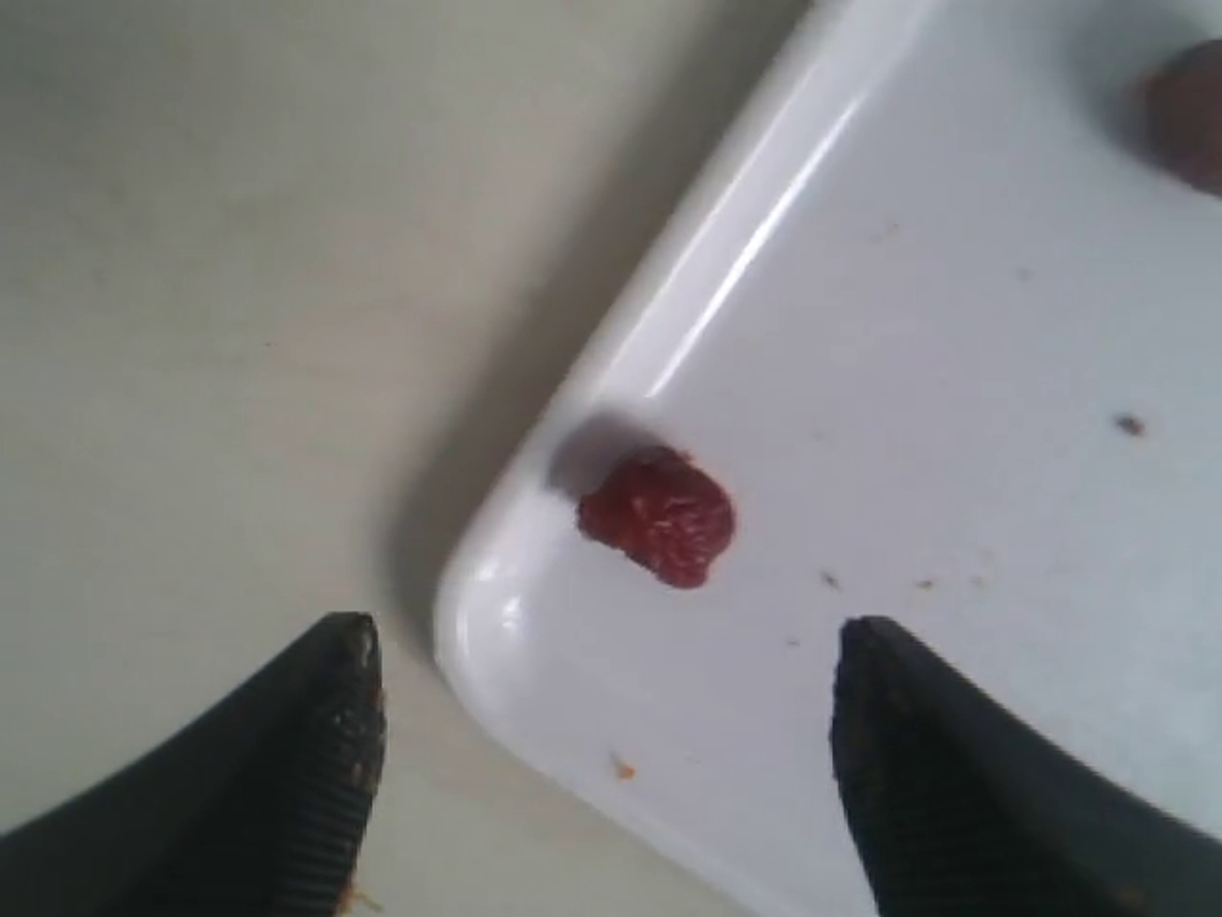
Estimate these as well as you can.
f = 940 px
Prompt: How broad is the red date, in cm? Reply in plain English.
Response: The width of the red date is 2.6 cm.

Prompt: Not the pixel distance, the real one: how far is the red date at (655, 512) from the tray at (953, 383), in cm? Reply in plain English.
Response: The estimated distance from the tray to the red date is 6.4 cm.

